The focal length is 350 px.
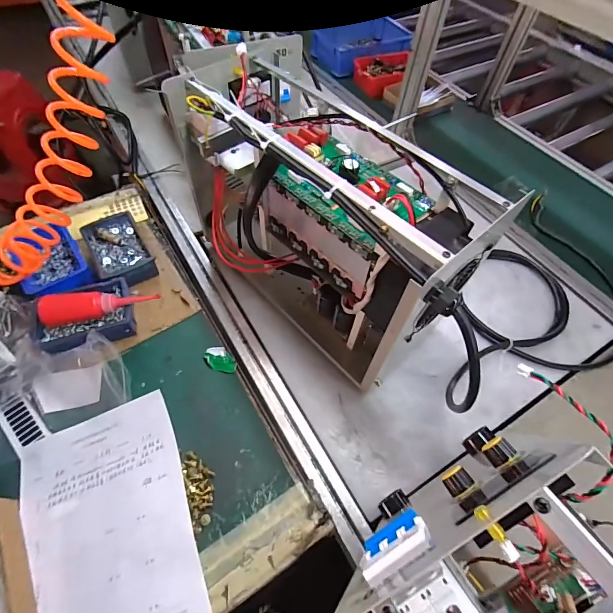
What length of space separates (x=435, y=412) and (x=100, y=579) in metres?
0.494

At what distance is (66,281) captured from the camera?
598mm

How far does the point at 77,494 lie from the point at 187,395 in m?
0.181

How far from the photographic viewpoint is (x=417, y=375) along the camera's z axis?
1.953 feet

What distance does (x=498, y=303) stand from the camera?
68.0cm

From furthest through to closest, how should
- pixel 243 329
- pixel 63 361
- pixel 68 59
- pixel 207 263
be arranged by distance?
pixel 207 263
pixel 243 329
pixel 63 361
pixel 68 59

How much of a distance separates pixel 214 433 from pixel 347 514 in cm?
21.8

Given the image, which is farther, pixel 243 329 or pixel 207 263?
pixel 207 263

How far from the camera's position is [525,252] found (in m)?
0.740

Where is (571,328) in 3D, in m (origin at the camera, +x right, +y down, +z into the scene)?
(0.495, 0.041, 0.652)

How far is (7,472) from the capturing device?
0.479 m

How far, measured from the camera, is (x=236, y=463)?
19.43 inches

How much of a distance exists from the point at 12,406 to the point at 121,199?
46.2cm

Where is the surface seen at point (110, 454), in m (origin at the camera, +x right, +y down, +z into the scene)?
(-0.268, 0.203, 0.479)

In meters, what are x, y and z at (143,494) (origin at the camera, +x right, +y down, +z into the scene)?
(-0.209, 0.242, 0.449)

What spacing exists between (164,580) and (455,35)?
236.3 centimetres

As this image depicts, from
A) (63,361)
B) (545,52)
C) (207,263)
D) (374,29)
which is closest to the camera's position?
(63,361)

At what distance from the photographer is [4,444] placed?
1.624 ft

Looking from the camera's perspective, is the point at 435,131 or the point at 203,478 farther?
the point at 435,131

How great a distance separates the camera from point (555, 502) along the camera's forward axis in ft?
0.645

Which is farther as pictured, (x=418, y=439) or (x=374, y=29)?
(x=374, y=29)

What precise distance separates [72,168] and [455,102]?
1.111 metres

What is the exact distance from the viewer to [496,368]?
1.979ft
